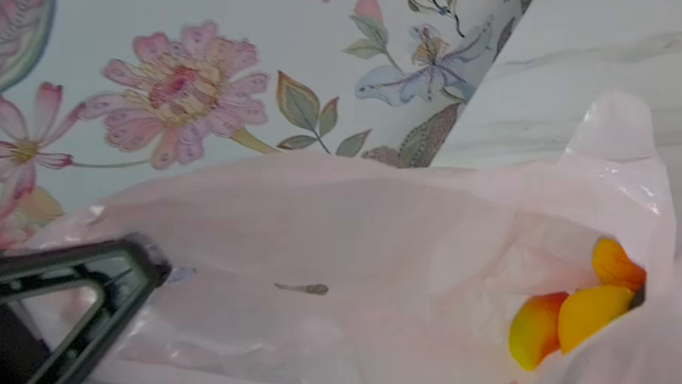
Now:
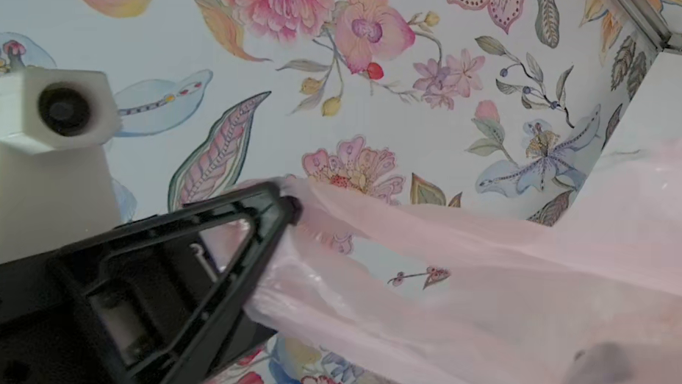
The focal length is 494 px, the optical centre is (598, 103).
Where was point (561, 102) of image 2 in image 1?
[451, 8]
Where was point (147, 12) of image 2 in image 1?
out of view
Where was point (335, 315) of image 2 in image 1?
moved
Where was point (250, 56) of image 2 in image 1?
out of view
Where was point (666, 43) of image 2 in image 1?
out of view
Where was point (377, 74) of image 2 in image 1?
out of view
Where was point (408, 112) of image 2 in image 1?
out of view
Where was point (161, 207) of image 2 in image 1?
out of view
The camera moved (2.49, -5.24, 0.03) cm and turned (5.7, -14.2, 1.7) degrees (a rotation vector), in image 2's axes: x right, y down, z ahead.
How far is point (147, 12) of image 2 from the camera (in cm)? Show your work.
Match in image 1: out of view, so can't triangulate
Estimated depth ≈ 47.7 cm
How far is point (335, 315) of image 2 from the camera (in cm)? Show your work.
Match in image 1: it moved, so can't triangulate
Estimated depth ≈ 18.9 cm
